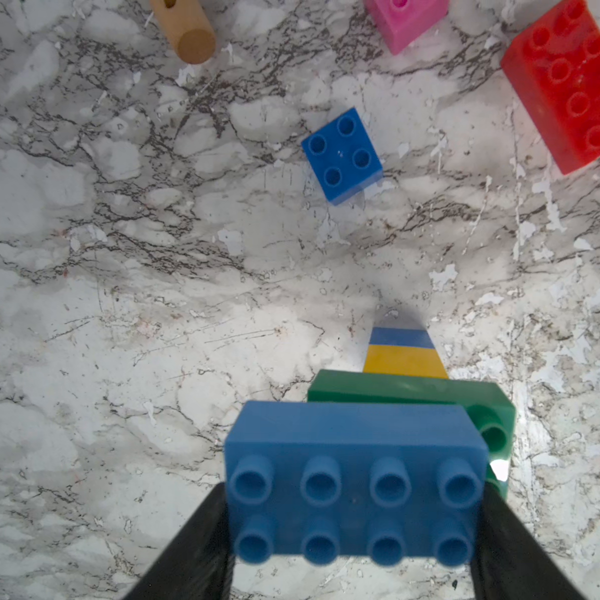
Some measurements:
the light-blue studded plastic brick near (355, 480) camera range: 8.1 cm.
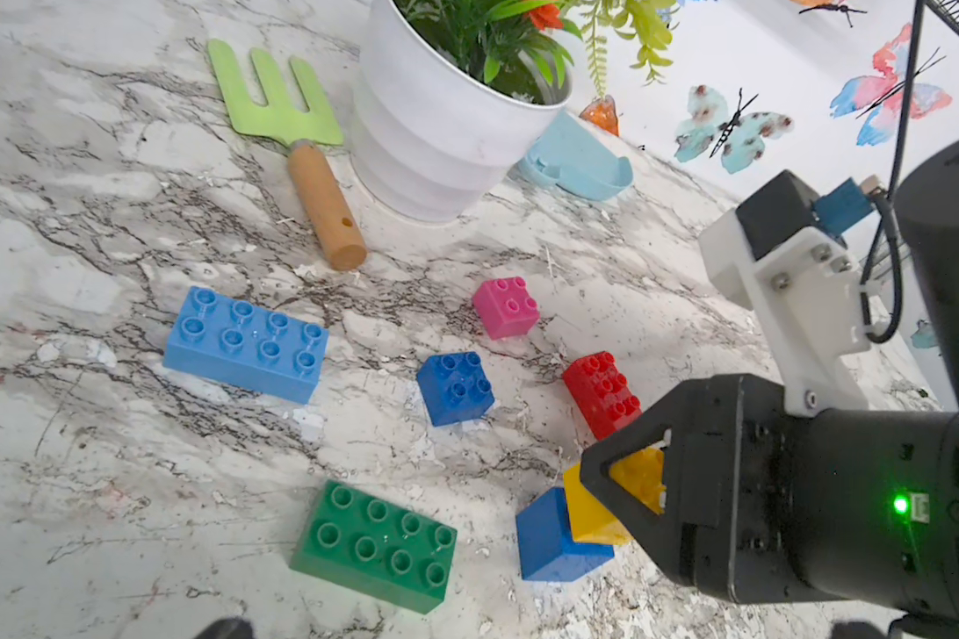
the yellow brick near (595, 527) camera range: 26.3 cm.
